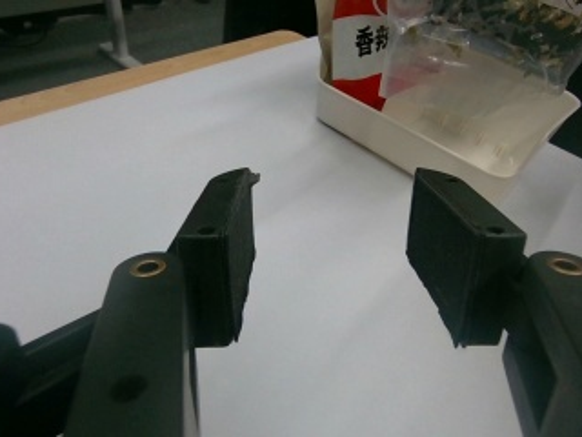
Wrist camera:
Question: For the spot at pixel 301,230 and the spot at pixel 448,206, which is farther from the camera?
Answer: spot at pixel 301,230

Question: I'd like to know the distance between the spot at pixel 301,230 and the spot at pixel 131,181. In centimeters, please.
Answer: 14.9

Question: what is distance of the spot at pixel 484,215 to the camera
In centimeters, please.
Answer: 8.2

Question: How far is the spot at pixel 144,24 from where the picture was taken, in centimeters?
Answer: 215.7

Question: Not the pixel distance, the real one: how far is the spot at pixel 484,215 from the spot at pixel 448,206, in centimeters?
Answer: 0.8

